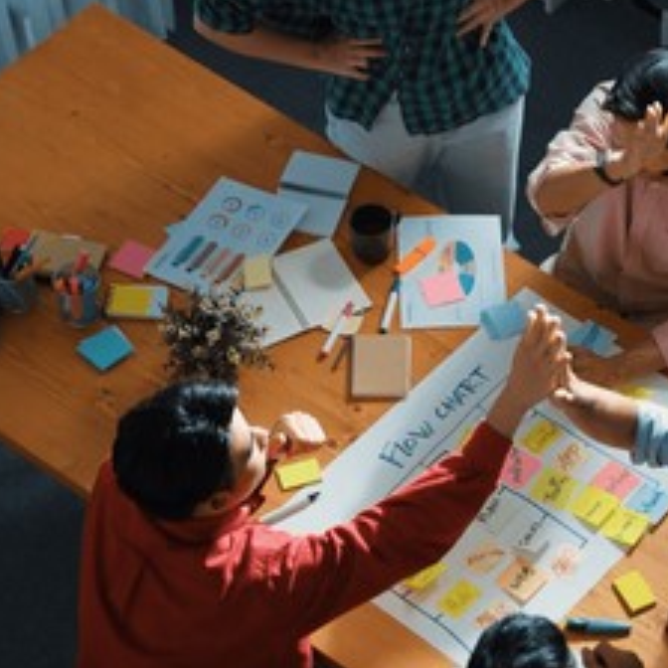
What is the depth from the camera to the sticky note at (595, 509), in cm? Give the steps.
Edge pixels: (608, 491), (582, 523)
Physical size across the view ≈ 6.7 cm
Size in the image = √((608 - 582)² + (523 - 491)²) = 41 px
Focal length ≈ 1750 px
Depth = focal length · physical size / size in the image = 1750 · 6.7 / 41 = 286.0 cm
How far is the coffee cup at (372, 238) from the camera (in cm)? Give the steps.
Edge pixels: (372, 202), (372, 266)
Physical size across the view ≈ 11.7 cm
Size in the image = 266 - 202 = 64 px
Depth = focal length · physical size / size in the image = 1750 · 11.7 / 64 = 319.9 cm
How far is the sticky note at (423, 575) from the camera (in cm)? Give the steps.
Edge pixels: (403, 587), (443, 562)
Physical size across the view ≈ 7.5 cm
Size in the image = √((443 - 403)² + (587 - 562)²) = 47 px
Depth = focal length · physical size / size in the image = 1750 · 7.5 / 47 = 279.3 cm
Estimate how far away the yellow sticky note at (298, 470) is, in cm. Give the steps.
Edge pixels: (276, 479), (322, 466)
Physical size across the view ≈ 7.8 cm
Size in the image = √((322 - 276)² + (479 - 466)²) = 48 px
Depth = focal length · physical size / size in the image = 1750 · 7.8 / 48 = 284.4 cm
